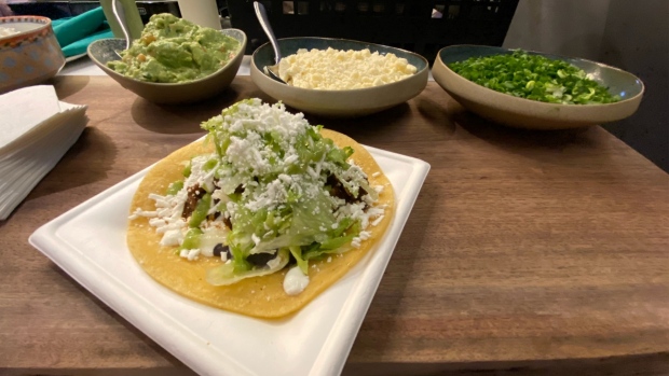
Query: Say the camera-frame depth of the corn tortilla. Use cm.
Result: Its depth is about 26.8 centimeters.
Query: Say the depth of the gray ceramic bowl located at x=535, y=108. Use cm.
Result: Its depth is about 39.0 centimeters.
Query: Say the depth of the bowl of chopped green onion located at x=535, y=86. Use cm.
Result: Its depth is about 41.4 centimeters.
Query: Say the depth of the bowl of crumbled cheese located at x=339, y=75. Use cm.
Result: Its depth is about 43.6 centimeters.
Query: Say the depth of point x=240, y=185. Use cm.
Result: Its depth is about 30.1 centimeters.
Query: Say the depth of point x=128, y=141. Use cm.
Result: Its depth is about 41.5 centimeters.
